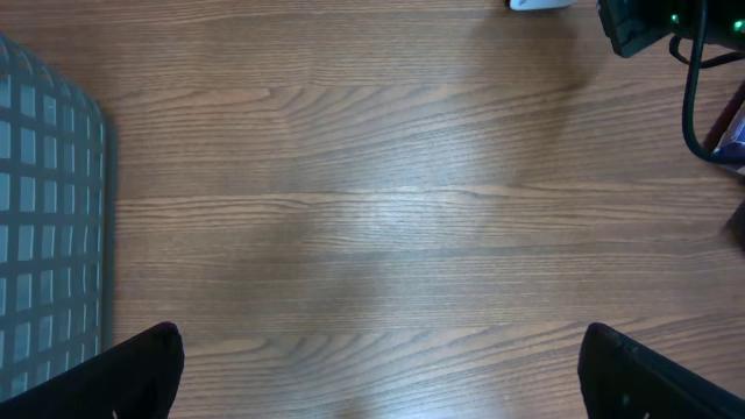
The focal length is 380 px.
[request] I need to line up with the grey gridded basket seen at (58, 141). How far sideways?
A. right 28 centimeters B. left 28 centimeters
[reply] B
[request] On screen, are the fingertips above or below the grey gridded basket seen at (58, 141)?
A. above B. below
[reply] B
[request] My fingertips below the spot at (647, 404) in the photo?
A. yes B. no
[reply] B
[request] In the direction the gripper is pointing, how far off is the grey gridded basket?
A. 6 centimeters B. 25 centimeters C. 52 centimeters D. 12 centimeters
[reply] B
